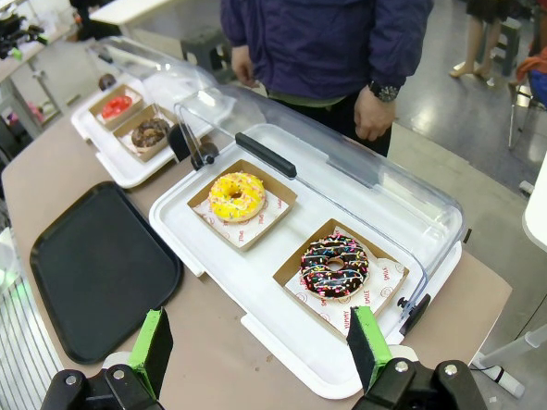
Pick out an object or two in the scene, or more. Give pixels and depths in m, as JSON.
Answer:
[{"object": "sprinkled donut", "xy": [335, 267], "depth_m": 0.442}, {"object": "white paper", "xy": [384, 279], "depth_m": 0.435}]

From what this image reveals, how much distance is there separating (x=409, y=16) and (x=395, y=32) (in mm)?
39

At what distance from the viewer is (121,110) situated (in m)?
0.794

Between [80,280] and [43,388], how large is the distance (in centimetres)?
26.6

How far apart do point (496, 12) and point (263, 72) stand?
1940 millimetres

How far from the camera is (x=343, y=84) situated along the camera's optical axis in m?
0.660

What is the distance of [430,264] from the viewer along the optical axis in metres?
0.444

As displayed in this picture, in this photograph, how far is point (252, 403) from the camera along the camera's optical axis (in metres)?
0.387

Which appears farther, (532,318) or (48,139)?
(532,318)

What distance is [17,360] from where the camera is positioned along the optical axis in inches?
21.39

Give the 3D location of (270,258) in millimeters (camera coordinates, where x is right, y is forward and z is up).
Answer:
(-4, 505, -82)

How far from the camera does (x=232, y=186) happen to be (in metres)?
0.562

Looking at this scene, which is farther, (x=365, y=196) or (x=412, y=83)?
(x=412, y=83)

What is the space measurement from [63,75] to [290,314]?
10.916ft

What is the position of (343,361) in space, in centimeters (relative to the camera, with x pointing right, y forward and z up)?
(9.0, 39.2, -20.1)

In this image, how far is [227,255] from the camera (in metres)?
0.519

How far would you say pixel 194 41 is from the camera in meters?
1.930

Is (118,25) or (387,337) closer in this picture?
(387,337)
